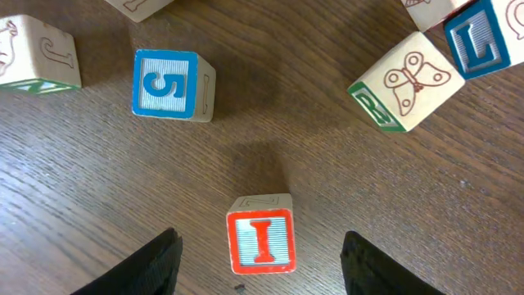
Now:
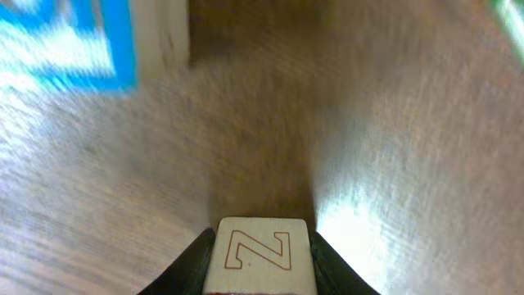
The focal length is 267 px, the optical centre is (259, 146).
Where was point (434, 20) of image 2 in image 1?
[328, 101]
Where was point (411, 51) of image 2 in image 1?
[319, 115]
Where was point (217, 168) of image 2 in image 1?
[220, 176]
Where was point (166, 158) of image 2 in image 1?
[192, 169]
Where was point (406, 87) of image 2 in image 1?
[320, 132]
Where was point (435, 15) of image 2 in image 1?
[328, 99]
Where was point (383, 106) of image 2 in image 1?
[310, 142]
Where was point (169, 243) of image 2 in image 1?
[184, 230]
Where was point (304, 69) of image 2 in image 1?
[268, 122]
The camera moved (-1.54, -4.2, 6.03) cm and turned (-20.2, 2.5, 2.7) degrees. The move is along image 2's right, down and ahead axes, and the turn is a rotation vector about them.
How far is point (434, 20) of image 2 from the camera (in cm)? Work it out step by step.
Same point in image 1: (328, 101)
Lens distortion: small
With the camera's turn undone = (328, 101) rotated by (20.2, -2.5, -2.7) degrees = (319, -9)
Disparity in x = 319 - 434 = -115 px
Pixels from centre = 319 - 259 = 60 px
Depth = (focal length · move right - pixels from centre · move ahead) / disparity = (267 · (-1.54) - 60 · 6.03) / (-115) = (-411.18 - 361.8) / (-115) = -772.98 / (-115) = 6.7 cm
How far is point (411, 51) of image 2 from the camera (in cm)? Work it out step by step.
Same point in image 1: (319, 115)
Lens distortion: small
With the camera's turn undone = (319, 115) rotated by (20.2, -2.5, -2.7) degrees = (309, 9)
Disparity in x = 309 - 411 = -102 px
Pixels from centre = 309 - 259 = 50 px
Depth = (focal length · move right - pixels from centre · move ahead) / disparity = (267 · (-1.54) - 50 · 6.03) / (-102) = (-411.18 - 301.5) / (-102) = -712.68 / (-102) = 7.0 cm
